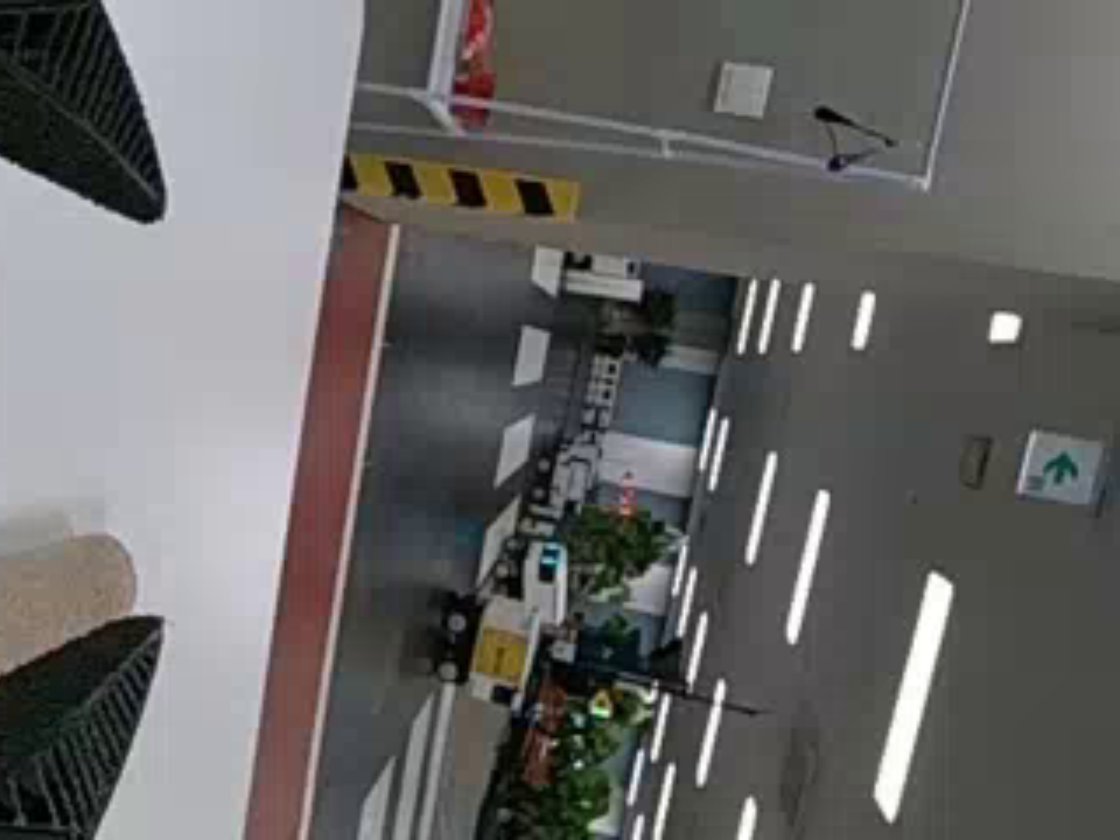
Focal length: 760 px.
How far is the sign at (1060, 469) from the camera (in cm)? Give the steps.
True span ≈ 23.0 cm
Opposite edges: (1054, 502), (1067, 437)
Span in pixels = √((1067 − 1054)² + (502 − 437)²) = 66 px
Distance from the camera = focal length × true span / span in pixels = 760 × 23.0 / 66 = 264.8 cm
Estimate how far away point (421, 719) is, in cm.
554.3
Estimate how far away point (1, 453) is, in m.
0.30
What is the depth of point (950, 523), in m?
3.77
